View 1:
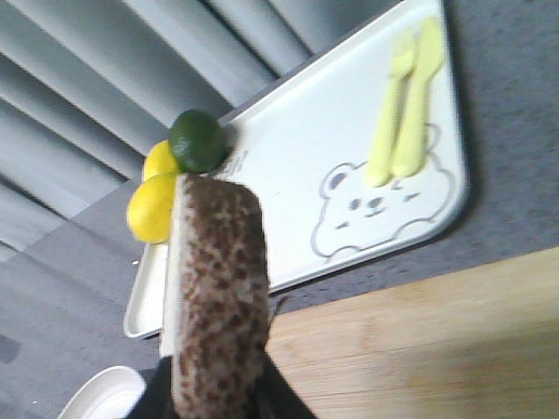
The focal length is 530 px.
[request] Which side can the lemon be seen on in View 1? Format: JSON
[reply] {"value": "left"}
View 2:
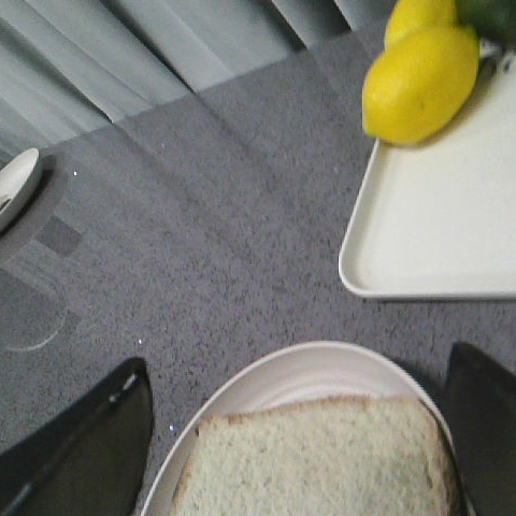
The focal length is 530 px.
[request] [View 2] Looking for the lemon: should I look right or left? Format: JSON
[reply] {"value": "right"}
